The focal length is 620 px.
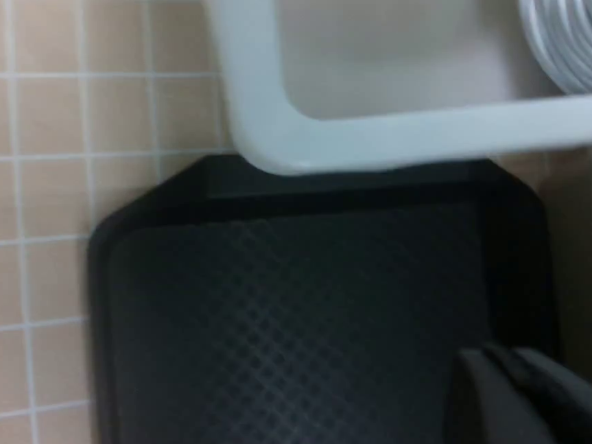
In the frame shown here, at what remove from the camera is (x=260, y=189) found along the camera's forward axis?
0.359 meters

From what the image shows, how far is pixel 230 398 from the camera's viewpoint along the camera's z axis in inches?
14.67

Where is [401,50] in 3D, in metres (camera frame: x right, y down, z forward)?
(0.073, -0.118, 0.437)

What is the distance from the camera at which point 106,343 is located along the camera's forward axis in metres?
0.354

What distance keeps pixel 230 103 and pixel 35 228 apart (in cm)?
17.0

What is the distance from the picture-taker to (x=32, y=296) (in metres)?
0.345

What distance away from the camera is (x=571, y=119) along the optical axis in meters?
0.293

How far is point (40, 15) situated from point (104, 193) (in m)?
0.110

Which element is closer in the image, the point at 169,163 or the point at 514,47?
the point at 169,163

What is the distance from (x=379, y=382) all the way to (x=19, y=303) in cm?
22.5

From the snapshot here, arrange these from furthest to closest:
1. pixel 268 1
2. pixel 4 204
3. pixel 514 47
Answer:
pixel 514 47, pixel 4 204, pixel 268 1

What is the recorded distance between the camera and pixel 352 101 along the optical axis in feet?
1.384

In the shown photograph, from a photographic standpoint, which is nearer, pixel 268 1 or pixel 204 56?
pixel 268 1

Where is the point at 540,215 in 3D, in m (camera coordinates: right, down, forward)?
(0.163, -0.004, 0.424)

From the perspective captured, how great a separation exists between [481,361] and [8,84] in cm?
33.1

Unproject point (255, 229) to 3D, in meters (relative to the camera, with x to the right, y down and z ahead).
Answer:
(-0.025, 0.005, 0.388)

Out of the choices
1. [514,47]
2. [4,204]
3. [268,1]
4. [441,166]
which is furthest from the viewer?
[514,47]

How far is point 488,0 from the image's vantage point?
1.519ft

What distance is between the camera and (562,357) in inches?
16.95

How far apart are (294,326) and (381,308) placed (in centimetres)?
6.0

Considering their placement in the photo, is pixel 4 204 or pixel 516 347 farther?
pixel 516 347

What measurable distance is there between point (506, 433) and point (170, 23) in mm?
349

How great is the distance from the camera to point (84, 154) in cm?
36.0
